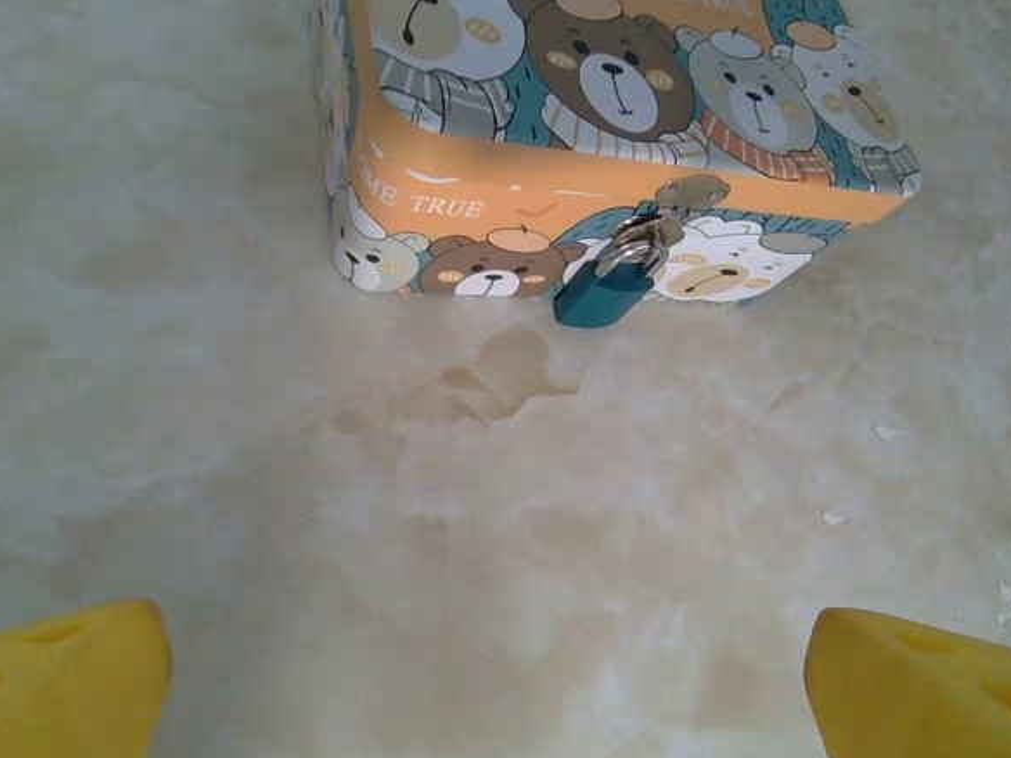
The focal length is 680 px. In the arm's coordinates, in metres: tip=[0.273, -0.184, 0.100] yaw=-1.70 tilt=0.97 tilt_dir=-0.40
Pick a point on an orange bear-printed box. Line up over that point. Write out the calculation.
Orange bear-printed box: pixel (459, 205)
Spot straight below the gripper: (355, 679)
Offset right in the image ≈ 0.006 m
Offset up in the image ≈ 0.109 m
Image right, in the arm's axes = (cos(yaw), sin(yaw)) = (cos(-1.70), sin(-1.70)) = (-0.129, -0.992)
Image up, in the arm's axes = (-sin(yaw), cos(yaw)) = (0.992, -0.129)
Move = offset right × image right + offset up × image up = 0.006 × (-0.129, -0.992) + 0.109 × (0.992, -0.129) = (0.107, -0.020) m
New position = tip + move = (0.273, -0.184) + (0.107, -0.020) = (0.380, -0.204) m
Distance to move = √(0.107² + (-0.020)²) = 0.109 m
Lined up to begin with (within 0.02 m)? 0.109 ≥ 0.02, so no
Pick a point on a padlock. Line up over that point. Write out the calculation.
Padlock: pixel (606, 284)
Spot straight below the gripper: (355, 679)
Offset right in the image ≈ 0.062 m
Offset up in the image ≈ 0.114 m
Image right, in the arm's axes = (cos(yaw), sin(yaw)) = (cos(-1.70), sin(-1.70)) = (-0.129, -0.992)
Image up, in the arm's axes = (-sin(yaw), cos(yaw)) = (0.992, -0.129)
Move = offset right × image right + offset up × image up = 0.062 × (-0.129, -0.992) + 0.114 × (0.992, -0.129) = (0.105, -0.076) m
New position = tip + move = (0.273, -0.184) + (0.105, -0.076) = (0.378, -0.260) m
Distance to move = √(0.105² + (-0.076)²) = 0.130 m
Lined up to begin with (within 0.02 m)? 0.130 ≥ 0.02, so no
